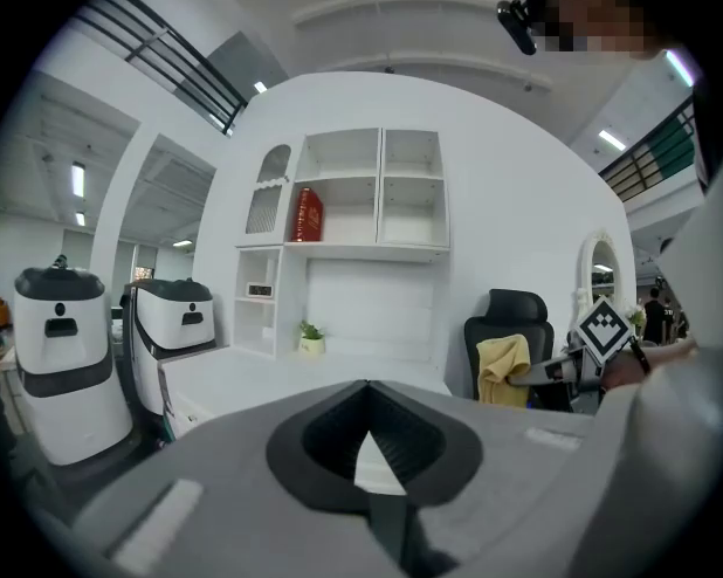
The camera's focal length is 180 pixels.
Of point (x=297, y=138) and point (x=322, y=379), the one sitting further away is point (x=297, y=138).
The range from the camera to the red box at pixel (x=307, y=215) is 0.764 m.
Straight-line distance, the red box at pixel (x=307, y=215) to point (x=470, y=171): 0.947 m.
The depth of point (x=470, y=171) is 0.821 m.
In this photo, of point (x=235, y=151) and point (x=315, y=151), the more distant one is point (x=235, y=151).
